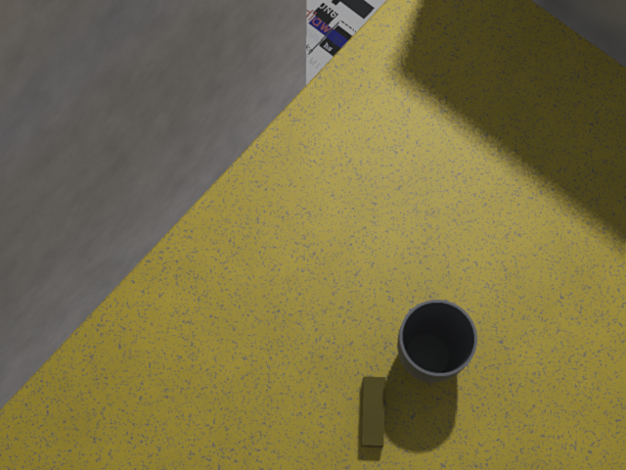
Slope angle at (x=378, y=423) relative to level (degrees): 0
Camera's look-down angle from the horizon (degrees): 72
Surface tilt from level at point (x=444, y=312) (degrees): 86
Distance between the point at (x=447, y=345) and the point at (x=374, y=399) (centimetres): 9.8
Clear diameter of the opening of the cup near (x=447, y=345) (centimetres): 6.8
